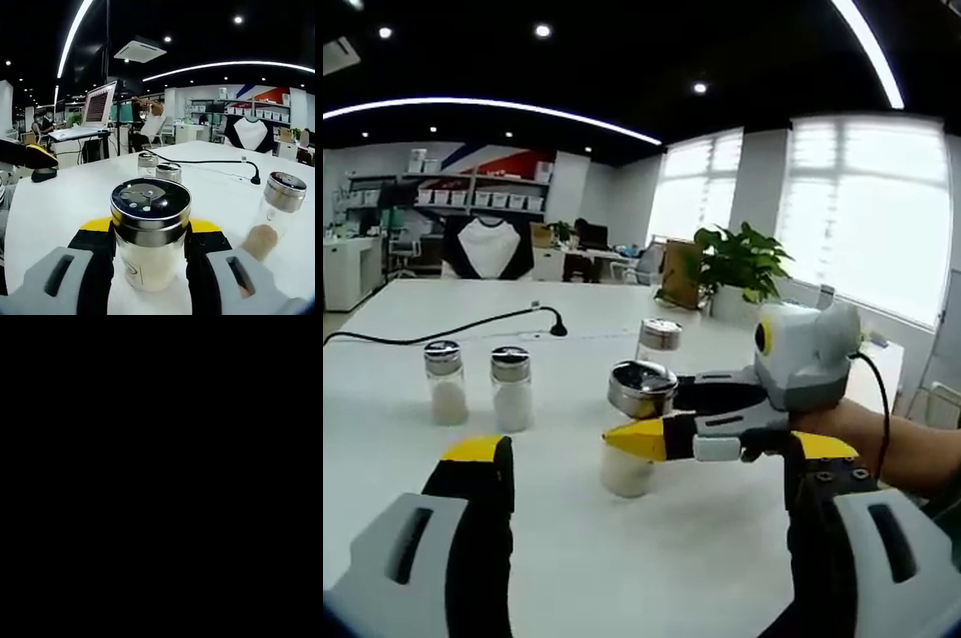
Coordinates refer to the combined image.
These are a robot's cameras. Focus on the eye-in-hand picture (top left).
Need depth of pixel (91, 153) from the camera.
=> 2.195 m, roughly.
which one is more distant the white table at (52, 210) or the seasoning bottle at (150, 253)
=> The more distant is the white table.
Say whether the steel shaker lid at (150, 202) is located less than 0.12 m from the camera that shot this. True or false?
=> true
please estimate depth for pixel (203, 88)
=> Roughly 5.060 m.
